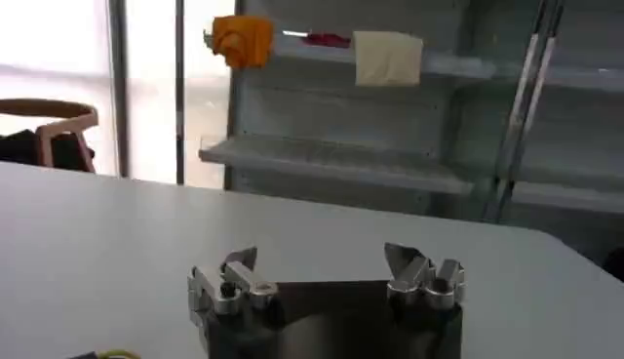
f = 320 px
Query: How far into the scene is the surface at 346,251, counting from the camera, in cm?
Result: 38
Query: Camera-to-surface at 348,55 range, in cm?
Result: 98
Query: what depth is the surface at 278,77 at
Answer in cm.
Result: 135
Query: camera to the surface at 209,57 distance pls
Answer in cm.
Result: 156
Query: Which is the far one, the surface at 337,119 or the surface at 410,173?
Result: surface at 337,119
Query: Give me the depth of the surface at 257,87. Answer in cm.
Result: 137
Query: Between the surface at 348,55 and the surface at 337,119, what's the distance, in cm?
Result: 41
